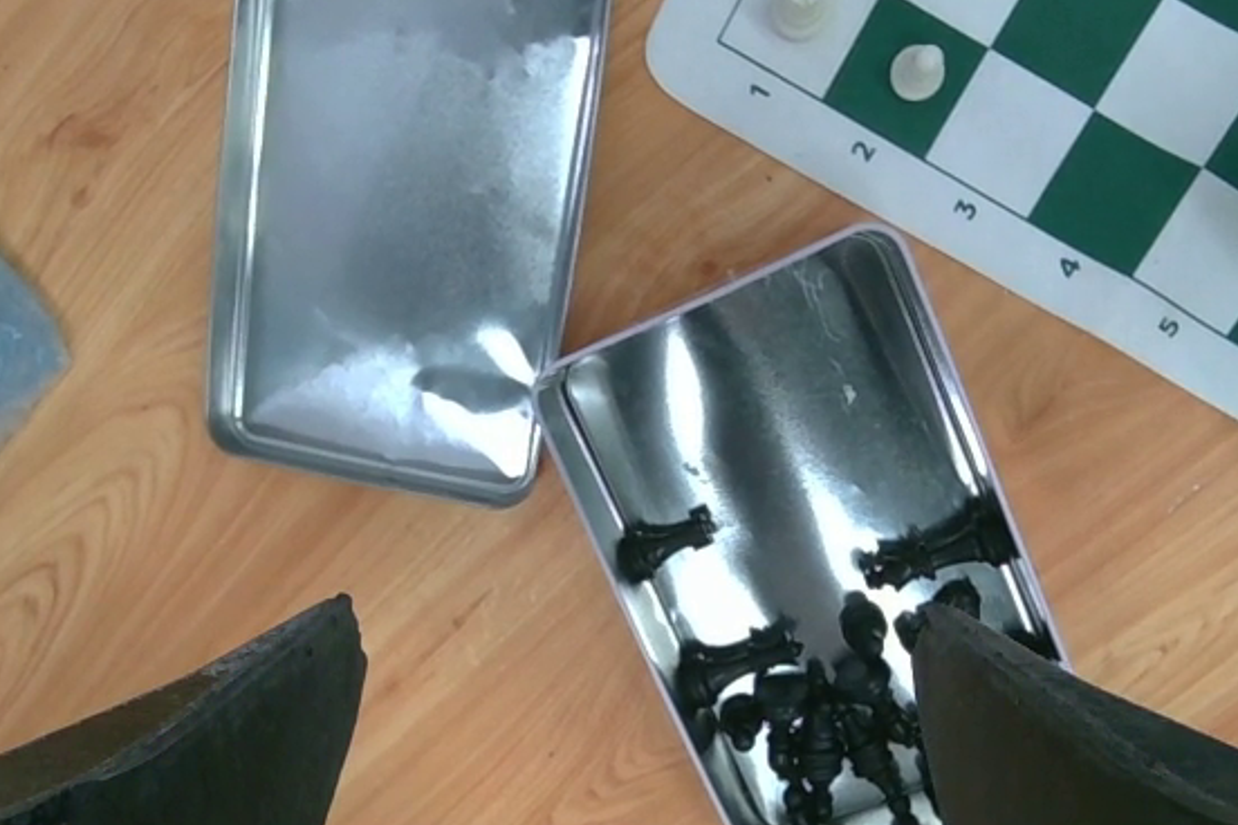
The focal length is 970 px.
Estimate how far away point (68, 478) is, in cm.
35.9
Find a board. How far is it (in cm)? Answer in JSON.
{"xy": [1225, 149], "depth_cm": 29.2}
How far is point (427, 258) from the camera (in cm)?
32.5
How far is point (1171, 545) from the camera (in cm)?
32.0
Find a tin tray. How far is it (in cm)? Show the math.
Pixel: (413, 63)
Edge pixels: (219, 193), (576, 234)
Span in the image = √((576 - 219)² + (234 - 193)²) = 359 px
Actual span ≈ 12.2 cm
Distance from the camera = focal length × actual span / span in the image = 970 × 12.2 / 359 = 33.0 cm
